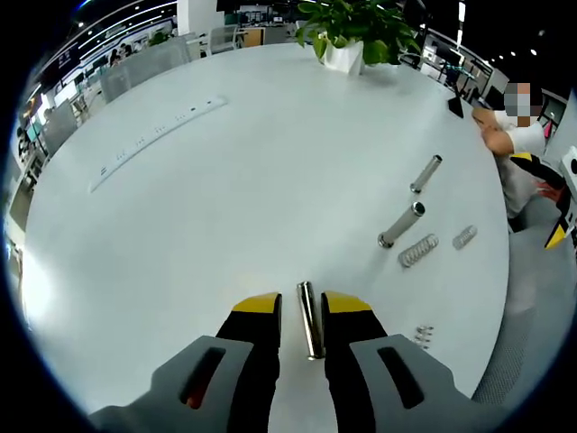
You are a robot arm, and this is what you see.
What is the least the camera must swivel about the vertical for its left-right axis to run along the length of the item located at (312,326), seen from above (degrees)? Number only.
82
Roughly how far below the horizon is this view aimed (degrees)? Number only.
59
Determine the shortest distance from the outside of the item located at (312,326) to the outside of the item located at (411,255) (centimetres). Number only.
8.5
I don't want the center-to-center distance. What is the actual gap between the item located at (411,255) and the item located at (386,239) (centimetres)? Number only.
1.1
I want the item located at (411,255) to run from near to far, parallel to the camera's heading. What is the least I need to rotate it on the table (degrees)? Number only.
66
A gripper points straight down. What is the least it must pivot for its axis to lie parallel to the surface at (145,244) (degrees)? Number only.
90
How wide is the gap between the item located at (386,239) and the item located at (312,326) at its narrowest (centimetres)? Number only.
7.3
